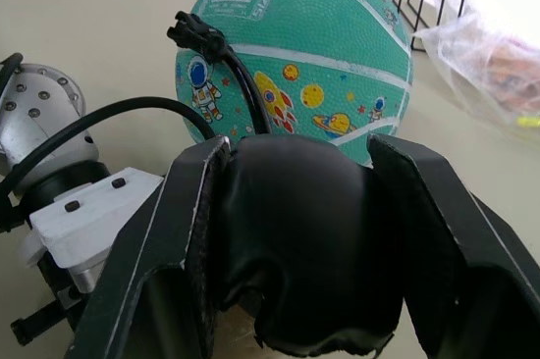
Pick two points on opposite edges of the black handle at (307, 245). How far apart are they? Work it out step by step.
Real size ≈ 3.6 cm
Opposite edges: (216, 245), (402, 245)
Size in the image = 402 − 216 = 186 px
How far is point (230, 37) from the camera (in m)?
0.221
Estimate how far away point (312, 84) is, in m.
0.214
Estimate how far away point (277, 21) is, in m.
0.216
